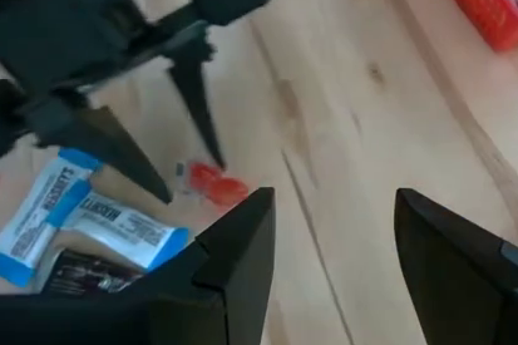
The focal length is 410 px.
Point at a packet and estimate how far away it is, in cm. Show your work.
Pixel: (89, 213)
Endpoints: (109, 247), (128, 207)
Size in pixels = sqrt((128 - 109)^2 + (247 - 207)^2) = 44 px
True size: about 2.6 cm
Distance = focal length * true size / size in pixels = 410 * 2.6 / 44 = 24.2 cm
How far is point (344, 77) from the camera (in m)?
0.30
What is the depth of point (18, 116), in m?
0.20
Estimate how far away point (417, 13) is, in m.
0.32
